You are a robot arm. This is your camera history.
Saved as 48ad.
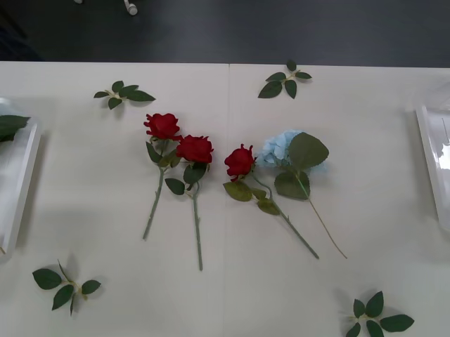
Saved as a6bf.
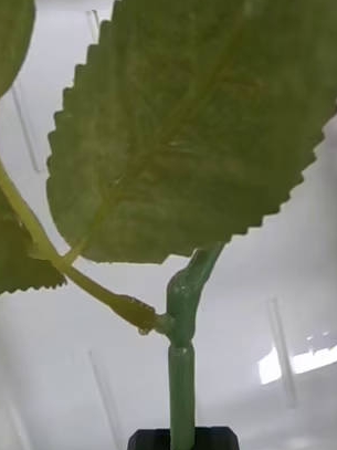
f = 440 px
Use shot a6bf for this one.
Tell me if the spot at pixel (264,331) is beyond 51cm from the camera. no
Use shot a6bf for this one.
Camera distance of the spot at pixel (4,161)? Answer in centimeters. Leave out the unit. 22.6
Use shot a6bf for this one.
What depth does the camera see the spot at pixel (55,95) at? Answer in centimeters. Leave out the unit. 22.6
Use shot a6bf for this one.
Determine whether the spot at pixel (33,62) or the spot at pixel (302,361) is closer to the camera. spot at pixel (33,62)
